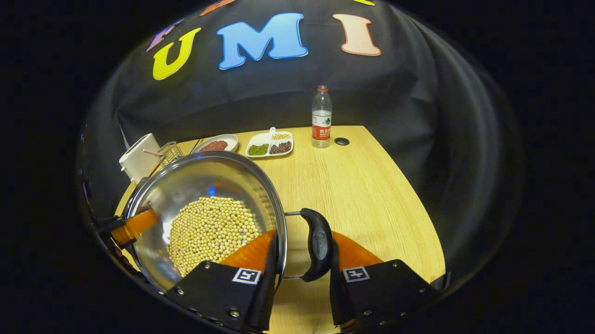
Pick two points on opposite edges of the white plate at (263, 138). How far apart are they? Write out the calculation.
True span ≈ 16.7 cm
Edge pixels: (247, 144), (293, 139)
Span in the image = sqrt((293 - 247)^2 + (144 - 139)^2) = 46 px
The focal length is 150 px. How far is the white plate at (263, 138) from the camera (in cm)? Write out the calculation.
Depth = focal length * true span / span in the image = 150 * 16.7 / 46 = 54.5 cm
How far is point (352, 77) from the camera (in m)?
0.448
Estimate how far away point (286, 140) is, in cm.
51.6
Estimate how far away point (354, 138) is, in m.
0.527
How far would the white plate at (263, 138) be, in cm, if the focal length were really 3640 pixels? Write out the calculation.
Depth = focal length * true span / span in the image = 3640 * 16.7 / 46 = 1321.5 cm
